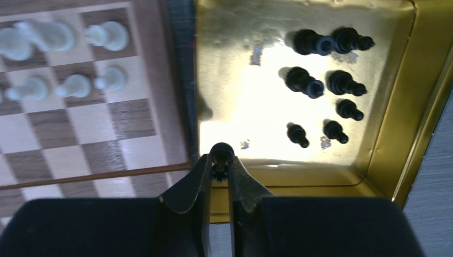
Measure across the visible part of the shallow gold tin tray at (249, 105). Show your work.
True size: about 17.6 cm
Edges: (197, 102), (445, 102)
Size in the image = 445 - 197 = 248 px
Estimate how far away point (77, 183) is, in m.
0.193
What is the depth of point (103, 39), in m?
0.129
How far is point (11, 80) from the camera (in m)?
0.159
